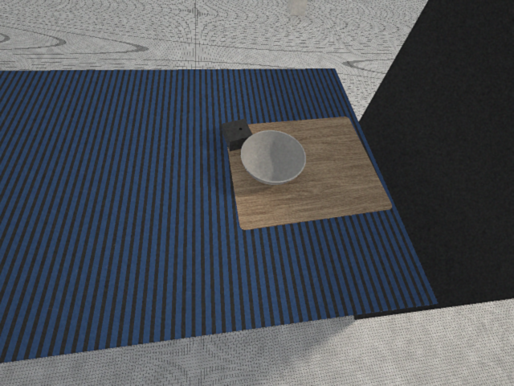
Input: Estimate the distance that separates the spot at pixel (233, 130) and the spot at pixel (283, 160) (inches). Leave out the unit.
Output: 5.9
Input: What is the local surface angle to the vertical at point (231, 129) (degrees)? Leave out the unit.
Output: 90
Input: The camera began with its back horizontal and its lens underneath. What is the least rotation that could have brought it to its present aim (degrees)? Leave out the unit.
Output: 30
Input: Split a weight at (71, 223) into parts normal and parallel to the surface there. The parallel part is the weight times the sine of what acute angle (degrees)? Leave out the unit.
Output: 0
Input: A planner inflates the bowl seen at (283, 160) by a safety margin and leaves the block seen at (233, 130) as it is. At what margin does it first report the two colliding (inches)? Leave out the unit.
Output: 0.5
